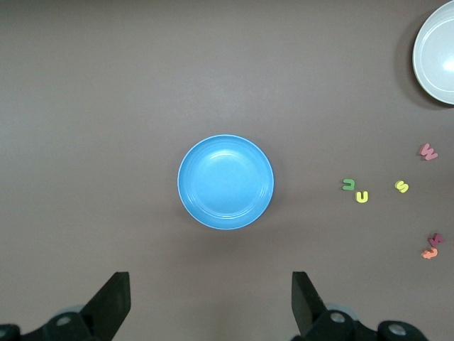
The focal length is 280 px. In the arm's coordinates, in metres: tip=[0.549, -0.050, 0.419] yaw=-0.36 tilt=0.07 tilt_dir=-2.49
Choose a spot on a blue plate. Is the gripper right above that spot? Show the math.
Blue plate: pixel (225, 182)
Going straight down, the gripper lands at: (232, 173)
Gap right in the picture ~ -0.013 m
Gap up in the picture ~ -0.021 m
Picture right, in the arm's axes = (cos(yaw), sin(yaw)) = (cos(-0.36), sin(-0.36)) = (0.936, -0.352)
Picture up, in the arm's axes = (-sin(yaw), cos(yaw)) = (0.352, 0.936)
Move = gap right * picture right + gap up * picture up = -0.013 * (0.936, -0.352) + (-0.021) * (0.352, 0.936) = (-0.020, -0.015) m
Target = tip + move = (0.549, -0.050) + (-0.020, -0.015) = (0.529, -0.065) m
Distance to move = sqrt((-0.020)**2 + (-0.015)**2) = 0.025 m
Lined up (within 0.02 m)? 0.025 >= 0.02, so no
